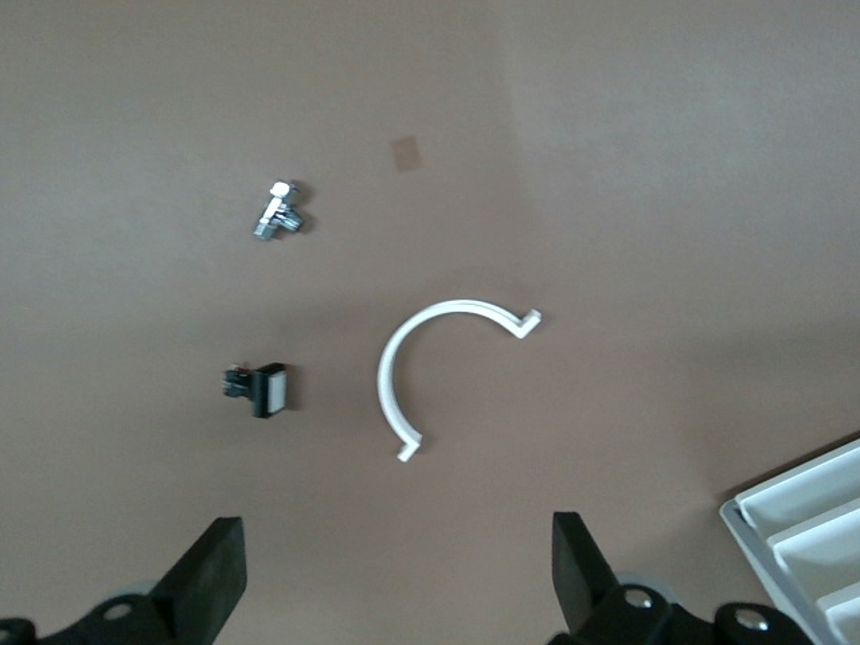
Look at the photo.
- lateral correction for the white curved strip: Right.
- end effector to the white curved strip axial: 32.6 cm.
- the white curved strip vertical alignment error from the tool axis, hand camera: 3.6 cm up.
